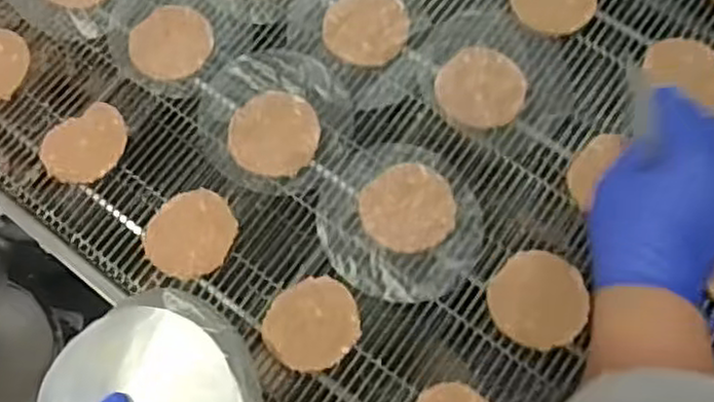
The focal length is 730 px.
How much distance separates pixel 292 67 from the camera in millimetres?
604

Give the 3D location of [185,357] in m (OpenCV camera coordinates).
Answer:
(-0.108, 0.098, 0.454)

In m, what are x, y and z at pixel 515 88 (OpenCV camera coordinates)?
(0.122, -0.092, 0.634)

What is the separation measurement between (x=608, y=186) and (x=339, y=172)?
0.19 metres

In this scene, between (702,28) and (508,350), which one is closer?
(508,350)

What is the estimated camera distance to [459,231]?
0.59 metres

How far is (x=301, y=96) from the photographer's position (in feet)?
1.97

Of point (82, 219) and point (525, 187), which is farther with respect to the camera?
point (525, 187)

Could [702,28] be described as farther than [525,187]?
Yes

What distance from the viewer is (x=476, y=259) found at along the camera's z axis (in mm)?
587

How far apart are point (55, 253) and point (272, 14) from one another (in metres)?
0.27

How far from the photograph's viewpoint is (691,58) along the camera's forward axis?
67.0cm

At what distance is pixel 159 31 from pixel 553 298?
369 millimetres

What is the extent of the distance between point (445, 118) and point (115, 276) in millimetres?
291

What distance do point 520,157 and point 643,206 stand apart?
0.15 metres

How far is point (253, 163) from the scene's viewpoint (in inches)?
22.76

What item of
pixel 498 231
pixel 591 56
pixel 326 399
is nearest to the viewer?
pixel 326 399

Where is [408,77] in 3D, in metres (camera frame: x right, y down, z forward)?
(0.038, -0.103, 0.627)

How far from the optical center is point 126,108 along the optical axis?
22.74 inches

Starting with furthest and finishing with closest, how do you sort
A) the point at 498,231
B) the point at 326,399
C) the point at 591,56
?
1. the point at 591,56
2. the point at 498,231
3. the point at 326,399

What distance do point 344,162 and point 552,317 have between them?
0.18 meters

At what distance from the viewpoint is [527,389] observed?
1.852ft

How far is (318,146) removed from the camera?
593 mm
